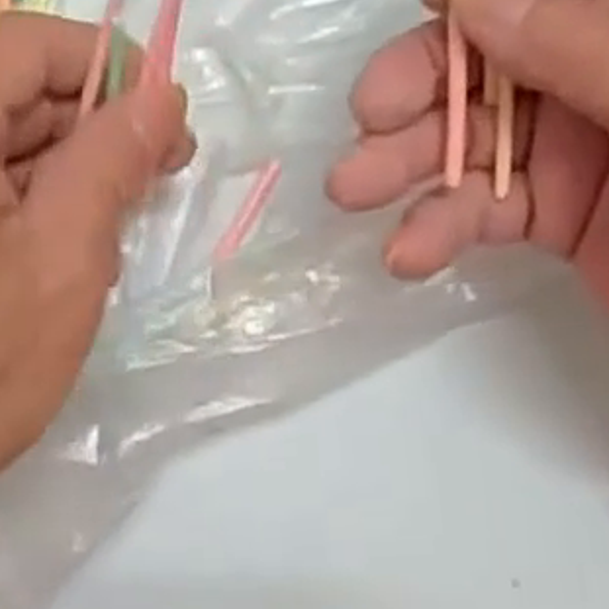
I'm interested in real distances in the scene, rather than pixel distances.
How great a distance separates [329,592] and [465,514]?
44 mm

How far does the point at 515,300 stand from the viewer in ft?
1.23

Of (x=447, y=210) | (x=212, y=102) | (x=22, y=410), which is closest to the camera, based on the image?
(x=22, y=410)

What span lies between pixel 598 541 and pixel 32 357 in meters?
0.18

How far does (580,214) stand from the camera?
0.33 metres

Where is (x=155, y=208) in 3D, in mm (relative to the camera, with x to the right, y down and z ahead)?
(-43, -27, 367)

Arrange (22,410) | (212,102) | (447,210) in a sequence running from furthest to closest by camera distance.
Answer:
(212,102) > (447,210) > (22,410)

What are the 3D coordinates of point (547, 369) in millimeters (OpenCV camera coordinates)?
(68, 17, 379)

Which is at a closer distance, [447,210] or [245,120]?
[447,210]

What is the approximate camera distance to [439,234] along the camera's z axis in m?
0.31

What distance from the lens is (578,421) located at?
382mm

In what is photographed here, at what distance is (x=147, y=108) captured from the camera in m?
0.32

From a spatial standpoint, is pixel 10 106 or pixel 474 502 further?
pixel 474 502

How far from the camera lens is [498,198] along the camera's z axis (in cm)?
32.1

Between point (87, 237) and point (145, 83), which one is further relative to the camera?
point (145, 83)

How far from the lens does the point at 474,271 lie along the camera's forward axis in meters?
0.37

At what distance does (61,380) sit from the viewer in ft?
0.94

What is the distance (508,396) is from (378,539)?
0.05 metres

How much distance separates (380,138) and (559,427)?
0.12 metres

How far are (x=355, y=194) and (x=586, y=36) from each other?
62 mm

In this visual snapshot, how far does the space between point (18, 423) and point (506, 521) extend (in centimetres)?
16.0

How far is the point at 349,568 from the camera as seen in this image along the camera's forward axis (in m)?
0.37

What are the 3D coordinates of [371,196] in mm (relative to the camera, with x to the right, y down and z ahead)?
(16, -26, 307)
